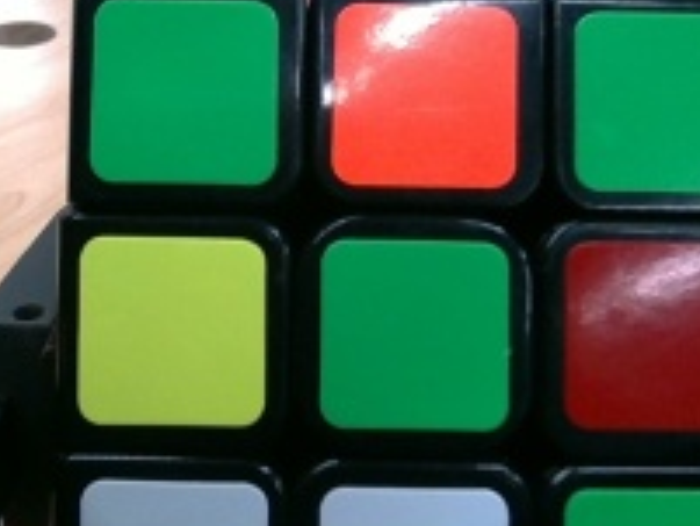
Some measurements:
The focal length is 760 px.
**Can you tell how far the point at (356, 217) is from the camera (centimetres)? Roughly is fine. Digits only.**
7

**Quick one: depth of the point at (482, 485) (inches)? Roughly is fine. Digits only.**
3

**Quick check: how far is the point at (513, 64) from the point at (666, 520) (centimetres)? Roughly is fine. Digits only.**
4

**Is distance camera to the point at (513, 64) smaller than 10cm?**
yes

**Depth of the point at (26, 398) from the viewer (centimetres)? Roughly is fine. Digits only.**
8

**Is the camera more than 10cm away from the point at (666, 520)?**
no

